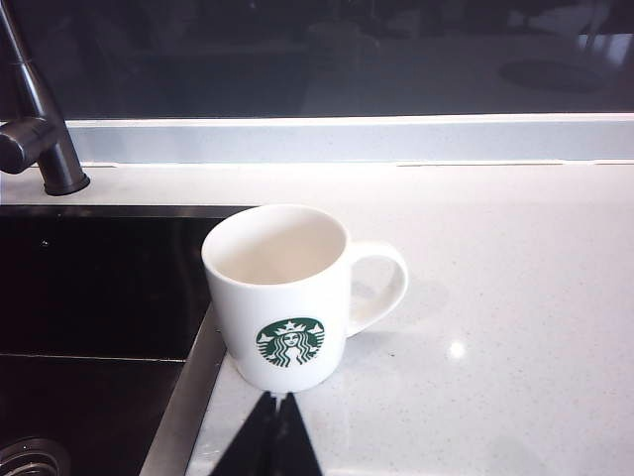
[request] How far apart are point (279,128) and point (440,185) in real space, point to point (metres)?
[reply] The distance is about 0.195 metres.
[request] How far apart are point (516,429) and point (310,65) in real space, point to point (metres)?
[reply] The distance is about 0.415 metres.
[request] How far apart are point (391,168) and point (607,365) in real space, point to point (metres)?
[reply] The distance is about 0.315 metres.
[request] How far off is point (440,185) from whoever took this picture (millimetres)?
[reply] Its depth is about 498 millimetres.
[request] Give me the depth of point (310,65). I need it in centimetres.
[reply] Close to 51.1 centimetres.
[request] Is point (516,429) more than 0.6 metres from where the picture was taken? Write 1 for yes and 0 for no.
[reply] 0
